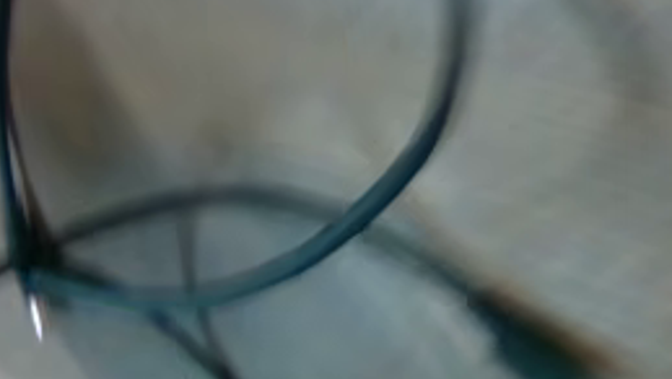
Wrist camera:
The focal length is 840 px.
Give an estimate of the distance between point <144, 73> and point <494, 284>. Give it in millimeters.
115 mm
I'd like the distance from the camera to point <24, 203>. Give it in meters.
0.312 m
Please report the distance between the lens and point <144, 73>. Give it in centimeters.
24.1 cm
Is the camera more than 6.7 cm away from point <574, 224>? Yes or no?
yes
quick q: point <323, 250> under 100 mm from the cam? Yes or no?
no
